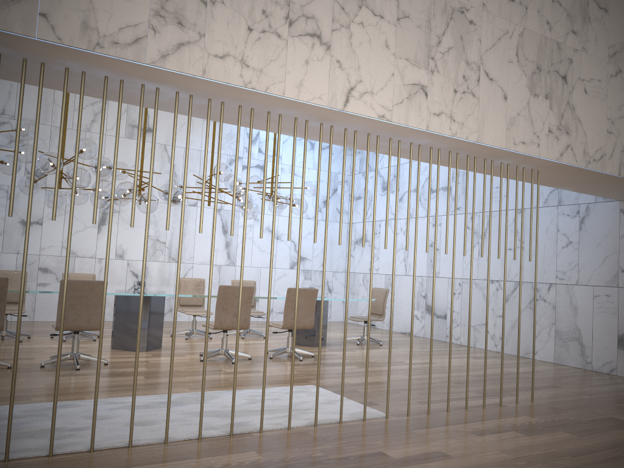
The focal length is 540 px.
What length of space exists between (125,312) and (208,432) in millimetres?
4011

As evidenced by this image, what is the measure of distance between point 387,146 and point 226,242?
24.4 ft

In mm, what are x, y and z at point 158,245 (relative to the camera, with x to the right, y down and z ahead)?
(-3247, 238, 11403)

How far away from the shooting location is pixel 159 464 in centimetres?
334

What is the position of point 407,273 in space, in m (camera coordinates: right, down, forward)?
(2.08, 0.85, 11.70)

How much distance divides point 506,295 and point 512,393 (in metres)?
3.62

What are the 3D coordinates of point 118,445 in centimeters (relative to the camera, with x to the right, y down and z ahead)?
(-128, 141, 359)

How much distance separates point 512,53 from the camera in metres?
5.23

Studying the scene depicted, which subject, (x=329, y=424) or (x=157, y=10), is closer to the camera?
(x=157, y=10)

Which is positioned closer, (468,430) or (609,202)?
(468,430)

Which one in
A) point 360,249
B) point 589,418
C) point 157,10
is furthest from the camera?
point 360,249

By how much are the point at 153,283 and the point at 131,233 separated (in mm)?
1125

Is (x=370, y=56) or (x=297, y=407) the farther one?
(x=297, y=407)

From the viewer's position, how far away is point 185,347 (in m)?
8.02

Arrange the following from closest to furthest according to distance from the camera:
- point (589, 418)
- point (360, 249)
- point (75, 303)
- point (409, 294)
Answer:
point (589, 418)
point (75, 303)
point (409, 294)
point (360, 249)

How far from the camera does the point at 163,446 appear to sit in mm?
3659

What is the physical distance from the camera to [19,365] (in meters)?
6.03

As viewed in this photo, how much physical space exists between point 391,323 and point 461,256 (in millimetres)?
6080

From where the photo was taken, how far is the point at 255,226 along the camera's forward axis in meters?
12.5

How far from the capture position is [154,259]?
1135 cm

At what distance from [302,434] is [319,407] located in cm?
77

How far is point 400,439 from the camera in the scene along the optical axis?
4106 millimetres

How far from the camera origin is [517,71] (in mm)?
5260
